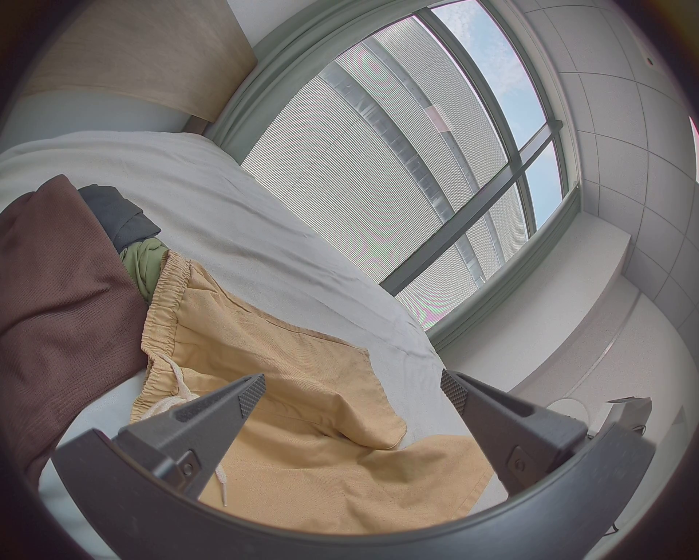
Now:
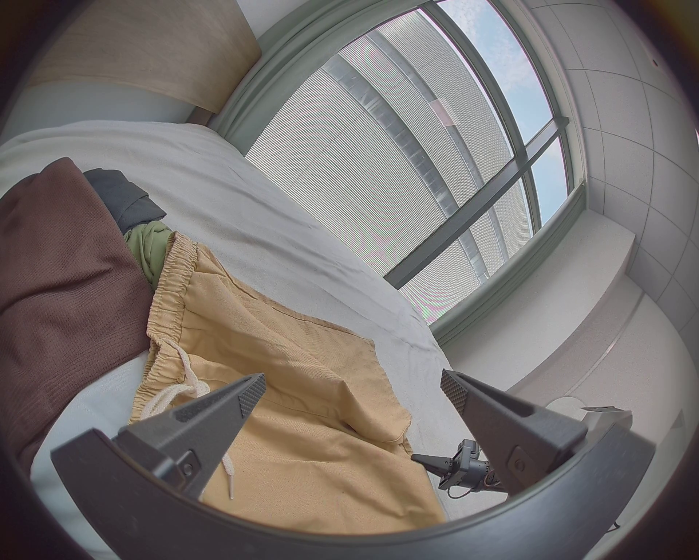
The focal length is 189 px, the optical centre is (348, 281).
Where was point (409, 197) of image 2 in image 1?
[404, 203]
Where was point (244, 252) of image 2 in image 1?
[238, 264]
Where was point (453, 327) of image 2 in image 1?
[450, 331]
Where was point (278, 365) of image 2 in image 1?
[270, 378]
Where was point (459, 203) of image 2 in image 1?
[455, 208]
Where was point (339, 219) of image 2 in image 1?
[335, 226]
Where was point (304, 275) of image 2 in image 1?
[299, 285]
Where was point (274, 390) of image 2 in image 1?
[268, 399]
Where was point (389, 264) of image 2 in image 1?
[385, 270]
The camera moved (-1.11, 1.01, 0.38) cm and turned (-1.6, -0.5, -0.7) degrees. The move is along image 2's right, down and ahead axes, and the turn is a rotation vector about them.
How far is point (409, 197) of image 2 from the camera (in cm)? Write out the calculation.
Same point in image 1: (404, 203)
Lens distortion: too large to triangulate
Depth by eye ≈ 117.3 cm
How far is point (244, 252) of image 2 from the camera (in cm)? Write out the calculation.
Same point in image 1: (238, 264)
Lens distortion: too large to triangulate
Depth by eye ≈ 33.8 cm
